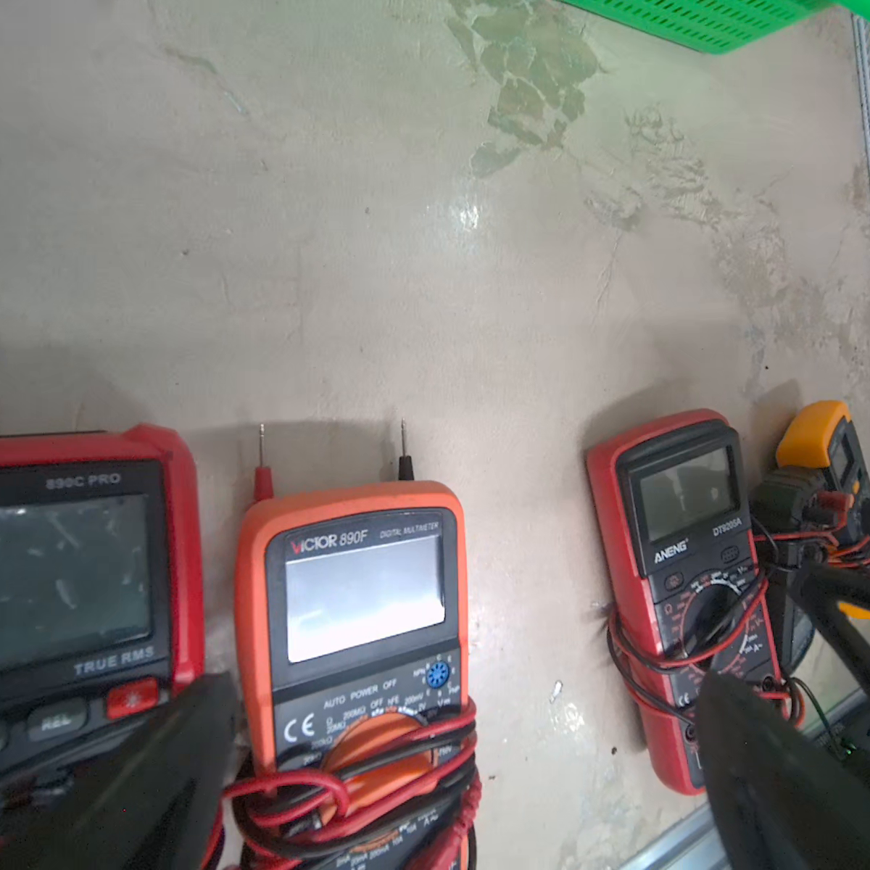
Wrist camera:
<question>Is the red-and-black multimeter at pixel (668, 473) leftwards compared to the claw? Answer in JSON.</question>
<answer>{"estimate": false}</answer>
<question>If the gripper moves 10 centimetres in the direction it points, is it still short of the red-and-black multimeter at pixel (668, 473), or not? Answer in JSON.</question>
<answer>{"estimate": true}</answer>
